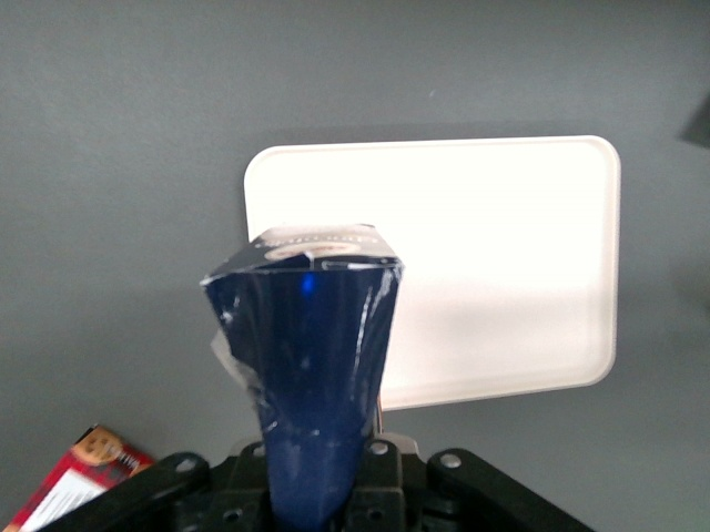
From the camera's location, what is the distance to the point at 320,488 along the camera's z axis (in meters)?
0.086

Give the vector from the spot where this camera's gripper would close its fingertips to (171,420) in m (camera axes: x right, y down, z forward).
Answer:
(-0.136, 0.066, 0.175)

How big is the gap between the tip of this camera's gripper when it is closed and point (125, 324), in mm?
230

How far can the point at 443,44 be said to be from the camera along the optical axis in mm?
333

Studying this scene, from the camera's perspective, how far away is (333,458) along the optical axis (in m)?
0.085

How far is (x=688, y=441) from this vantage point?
444 millimetres

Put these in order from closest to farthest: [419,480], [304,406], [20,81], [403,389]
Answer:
1. [304,406]
2. [419,480]
3. [20,81]
4. [403,389]

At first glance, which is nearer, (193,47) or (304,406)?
(304,406)

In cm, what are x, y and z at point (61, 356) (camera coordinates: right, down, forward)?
(-22.4, 6.4, 32.3)

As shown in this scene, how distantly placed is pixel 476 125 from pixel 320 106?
0.127 m

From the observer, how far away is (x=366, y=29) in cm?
32.1

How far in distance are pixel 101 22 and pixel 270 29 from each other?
113 mm

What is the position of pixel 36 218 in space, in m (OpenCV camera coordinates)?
(-0.230, -0.038, 0.306)

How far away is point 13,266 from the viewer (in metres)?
0.309

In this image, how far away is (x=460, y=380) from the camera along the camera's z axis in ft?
1.297

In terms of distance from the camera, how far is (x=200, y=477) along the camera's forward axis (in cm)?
10.7

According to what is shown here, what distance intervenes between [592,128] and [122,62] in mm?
371

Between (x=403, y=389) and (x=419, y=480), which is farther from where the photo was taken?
(x=403, y=389)

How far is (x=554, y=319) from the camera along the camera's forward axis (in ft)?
1.316

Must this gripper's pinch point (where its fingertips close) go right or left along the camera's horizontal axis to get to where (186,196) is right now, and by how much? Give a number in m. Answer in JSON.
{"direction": "left", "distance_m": 0.114}

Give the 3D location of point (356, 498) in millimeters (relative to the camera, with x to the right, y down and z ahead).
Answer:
(0, 47, 88)

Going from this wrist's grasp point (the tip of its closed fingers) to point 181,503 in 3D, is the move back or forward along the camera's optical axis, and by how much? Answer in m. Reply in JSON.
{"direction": "back", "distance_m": 0.061}

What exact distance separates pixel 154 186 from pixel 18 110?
10.0cm

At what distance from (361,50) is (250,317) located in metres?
0.302

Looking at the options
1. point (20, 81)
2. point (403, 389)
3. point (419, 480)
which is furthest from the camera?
point (403, 389)

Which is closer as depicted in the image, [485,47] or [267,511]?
[267,511]

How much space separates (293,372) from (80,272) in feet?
1.000
